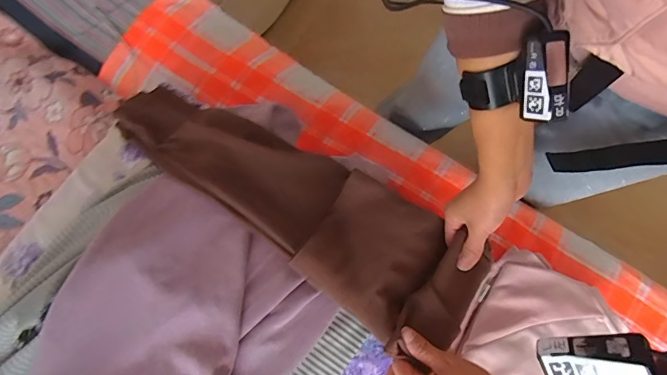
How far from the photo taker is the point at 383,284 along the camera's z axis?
16.93 inches

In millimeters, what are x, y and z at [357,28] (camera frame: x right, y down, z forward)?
(75, -502, 1272)

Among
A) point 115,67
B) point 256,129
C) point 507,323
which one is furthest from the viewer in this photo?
point 115,67

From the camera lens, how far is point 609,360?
27.9cm

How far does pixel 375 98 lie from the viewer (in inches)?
49.86

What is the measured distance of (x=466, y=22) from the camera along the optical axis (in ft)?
1.098

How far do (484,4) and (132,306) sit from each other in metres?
0.440

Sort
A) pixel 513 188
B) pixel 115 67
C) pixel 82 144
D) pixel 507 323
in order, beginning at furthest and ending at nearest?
pixel 115 67
pixel 82 144
pixel 507 323
pixel 513 188

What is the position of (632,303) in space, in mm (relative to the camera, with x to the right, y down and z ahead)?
(494, 191, 666)

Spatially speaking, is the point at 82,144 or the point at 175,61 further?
the point at 175,61

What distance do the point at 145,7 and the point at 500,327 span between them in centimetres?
81.2

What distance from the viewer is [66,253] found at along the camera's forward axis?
1.501 ft

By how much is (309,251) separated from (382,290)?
8.9 cm

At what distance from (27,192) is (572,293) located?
33.55 inches

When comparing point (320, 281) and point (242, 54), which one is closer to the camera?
point (320, 281)

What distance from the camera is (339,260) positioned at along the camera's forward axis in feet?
1.390

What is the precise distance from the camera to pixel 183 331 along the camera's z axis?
0.415 m

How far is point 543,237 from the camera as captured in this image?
2.261 ft

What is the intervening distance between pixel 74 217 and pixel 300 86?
1.370ft

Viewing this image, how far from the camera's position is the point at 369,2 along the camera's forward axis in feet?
4.169

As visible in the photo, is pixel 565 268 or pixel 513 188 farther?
pixel 565 268

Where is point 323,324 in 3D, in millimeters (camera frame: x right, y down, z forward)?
(-10, 145, 429)

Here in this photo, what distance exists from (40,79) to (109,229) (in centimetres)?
39.8
